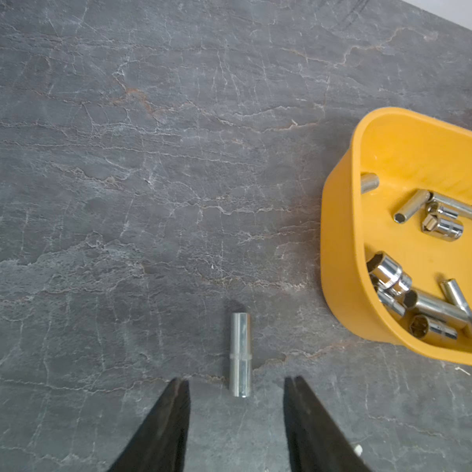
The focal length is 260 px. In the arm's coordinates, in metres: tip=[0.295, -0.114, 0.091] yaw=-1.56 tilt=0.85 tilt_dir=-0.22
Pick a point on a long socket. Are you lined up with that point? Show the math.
Long socket: pixel (240, 351)
Where the gripper would land if it went straight down: (203, 367)
Error right in the picture ≈ 0.021 m
Error up in the picture ≈ 0.009 m
Picture right, in the arm's axes = (cos(yaw), sin(yaw)) = (cos(-1.56), sin(-1.56)) = (0.011, -1.000)
Picture up, in the arm's axes = (-sin(yaw), cos(yaw)) = (1.000, 0.011)
Move = error right × picture right + error up × picture up = 0.021 × (0.011, -1.000) + 0.009 × (1.000, 0.011) = (0.009, -0.021) m
New position = tip + move = (0.295, -0.114) + (0.009, -0.021) = (0.304, -0.135) m
Distance to move = √(0.009² + (-0.021)²) = 0.023 m
Lined up (within 0.02 m)? 0.023 ≥ 0.02, so no
